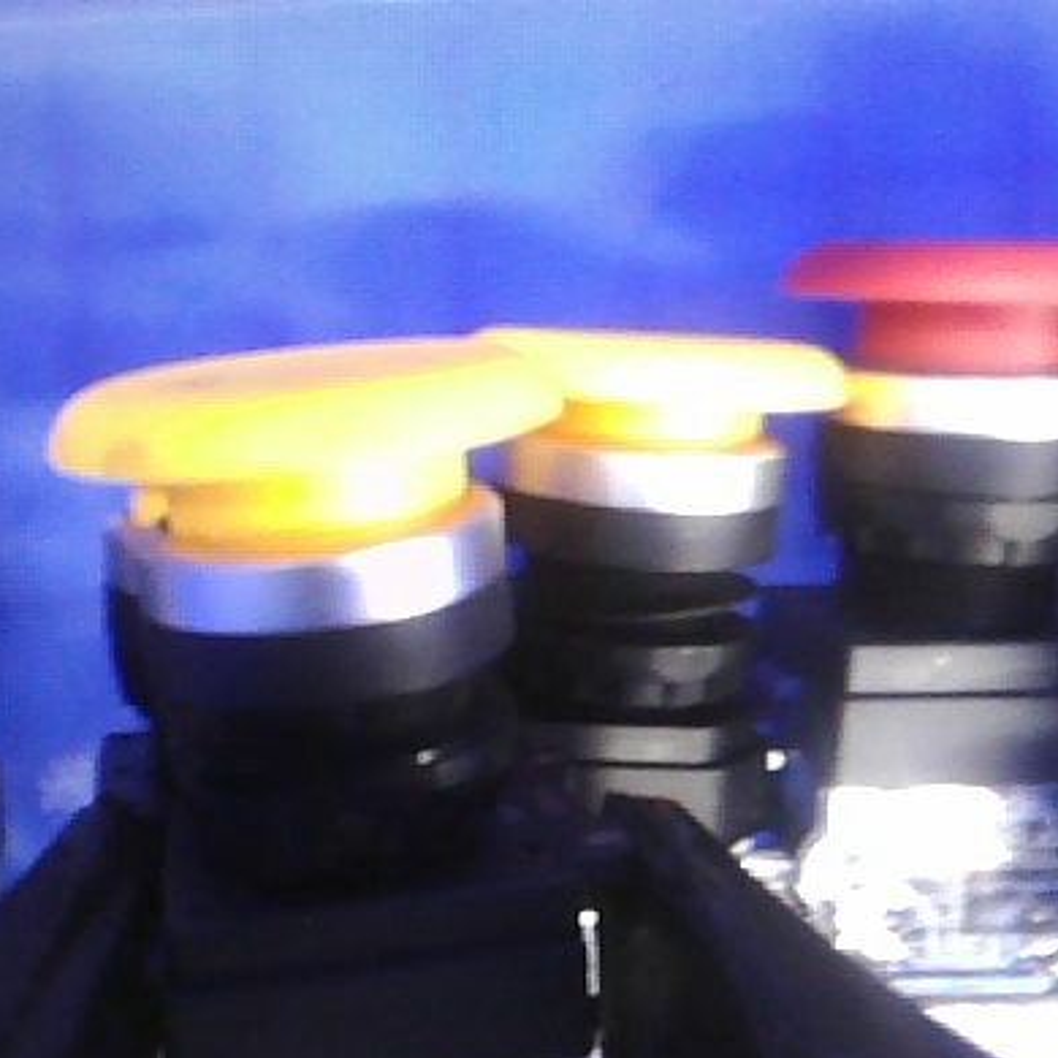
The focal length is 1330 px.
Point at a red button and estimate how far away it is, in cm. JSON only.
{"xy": [953, 305], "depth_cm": 12.8}
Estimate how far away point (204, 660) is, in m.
0.10
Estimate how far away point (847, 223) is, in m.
0.15
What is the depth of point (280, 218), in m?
0.14
